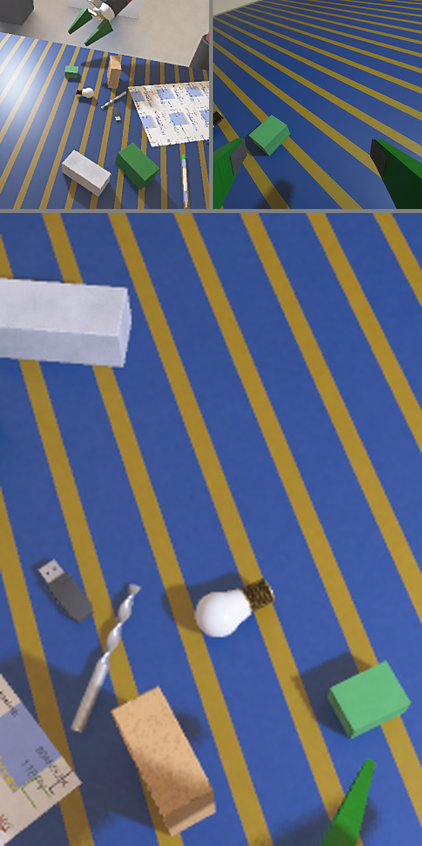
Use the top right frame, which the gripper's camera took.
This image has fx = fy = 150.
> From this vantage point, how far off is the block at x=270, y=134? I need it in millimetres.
172 millimetres
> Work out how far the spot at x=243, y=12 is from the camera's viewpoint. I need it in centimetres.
60.1 centimetres
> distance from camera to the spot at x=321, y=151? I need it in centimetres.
17.7 centimetres
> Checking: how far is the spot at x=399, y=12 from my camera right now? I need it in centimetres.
44.7 centimetres
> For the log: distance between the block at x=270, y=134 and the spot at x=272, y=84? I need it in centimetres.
12.2 centimetres
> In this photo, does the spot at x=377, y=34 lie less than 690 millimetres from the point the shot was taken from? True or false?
true
